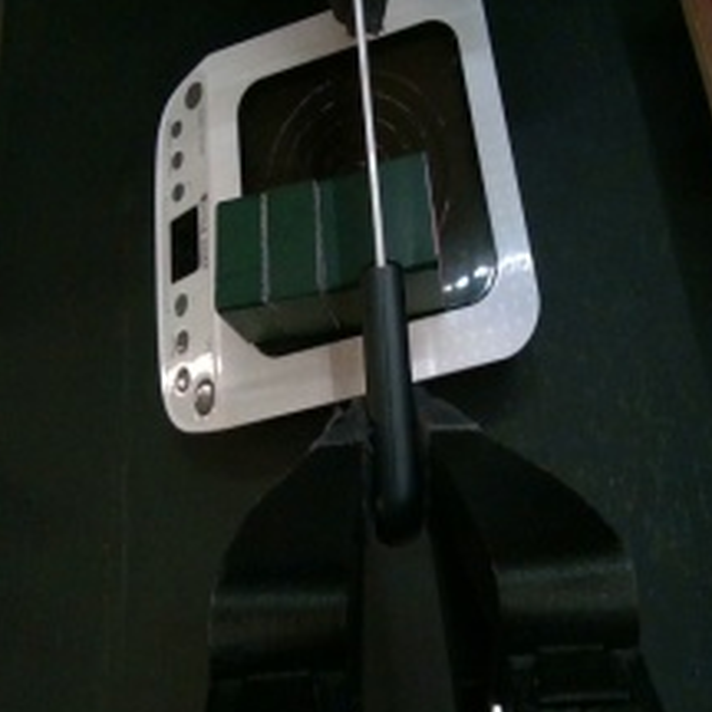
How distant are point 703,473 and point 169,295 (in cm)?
25.9

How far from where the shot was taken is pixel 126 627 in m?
0.261

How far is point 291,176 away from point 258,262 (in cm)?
7.1

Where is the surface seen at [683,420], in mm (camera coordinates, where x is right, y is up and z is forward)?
(144, -21, 223)

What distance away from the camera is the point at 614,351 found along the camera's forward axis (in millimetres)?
235

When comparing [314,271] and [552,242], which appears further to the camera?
[552,242]

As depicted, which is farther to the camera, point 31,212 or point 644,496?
point 31,212

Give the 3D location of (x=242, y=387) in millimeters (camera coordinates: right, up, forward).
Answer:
(-53, -11, 244)

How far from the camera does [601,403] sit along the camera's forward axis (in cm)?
23.2

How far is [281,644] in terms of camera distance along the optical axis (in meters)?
0.071

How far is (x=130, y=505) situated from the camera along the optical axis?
0.275 meters

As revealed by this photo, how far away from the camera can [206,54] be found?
1.080 feet

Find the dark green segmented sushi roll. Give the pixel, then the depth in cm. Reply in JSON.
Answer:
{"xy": [327, 245], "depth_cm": 19.6}

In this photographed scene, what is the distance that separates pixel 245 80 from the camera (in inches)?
10.85

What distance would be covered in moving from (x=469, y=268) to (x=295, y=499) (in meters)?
0.162

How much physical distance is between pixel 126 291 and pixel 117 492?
0.286 ft

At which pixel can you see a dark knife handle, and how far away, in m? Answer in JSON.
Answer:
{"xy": [384, 403], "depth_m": 0.127}

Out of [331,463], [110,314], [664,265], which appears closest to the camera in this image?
[331,463]

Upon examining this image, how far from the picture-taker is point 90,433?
0.951 feet
